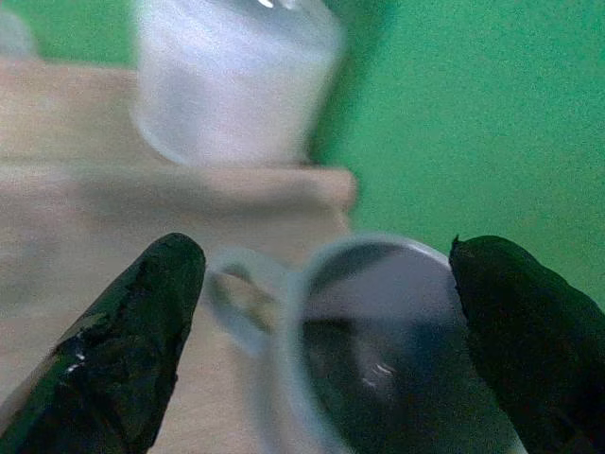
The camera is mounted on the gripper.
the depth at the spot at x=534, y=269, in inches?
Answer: 3.0 inches.
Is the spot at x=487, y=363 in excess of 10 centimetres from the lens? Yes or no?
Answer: No.
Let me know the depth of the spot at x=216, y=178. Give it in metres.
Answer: 0.216 metres.
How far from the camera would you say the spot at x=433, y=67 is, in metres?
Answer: 0.178 metres.
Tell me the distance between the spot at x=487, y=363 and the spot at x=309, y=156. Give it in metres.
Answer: 0.185 metres.
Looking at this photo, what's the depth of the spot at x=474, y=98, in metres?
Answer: 0.163 metres.
